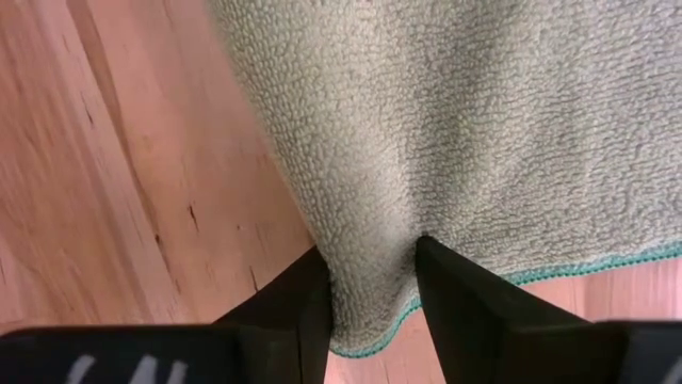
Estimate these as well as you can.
Gripper direction (vertical, image) to get away from the towel at (472, 117): down.
In the photo, the teal hem at (635, 259) appears, relative to the towel at (472, 117), more to the right.
Toward the towel at (472, 117), the teal hem at (635, 259) must move in the image in this vertical direction: up.
